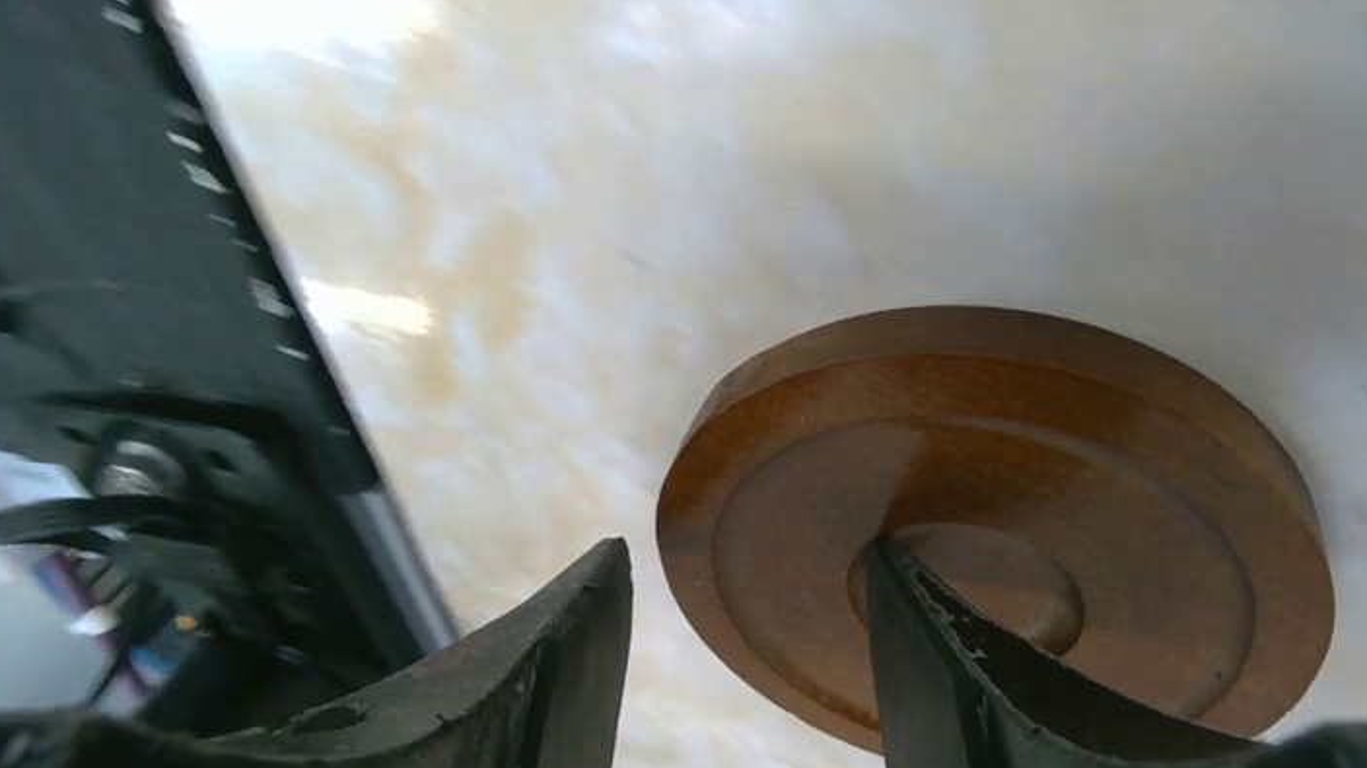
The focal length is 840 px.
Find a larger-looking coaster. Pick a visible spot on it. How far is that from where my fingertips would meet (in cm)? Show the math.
Where the fingertips would meet: pixel (748, 553), depth ~ 14.9 cm
Larger-looking coaster: pixel (990, 432), depth ~ 12.0 cm
Forward = object depth - fingertip depth = 12.0 - 14.9 = -2.9 cm
Right of the fingertips ~ 3.5 cm
Down from the fingertips ~ -2.1 cm
Straight-line distance = sqrt(forward**2 + right**2 + down**2) = sqrt((-2.9)**2 + 3.5**2 + (-2.1)**2) = 5.0 cm
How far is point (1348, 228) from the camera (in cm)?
9.6
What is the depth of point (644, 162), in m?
0.12
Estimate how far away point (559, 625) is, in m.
0.10
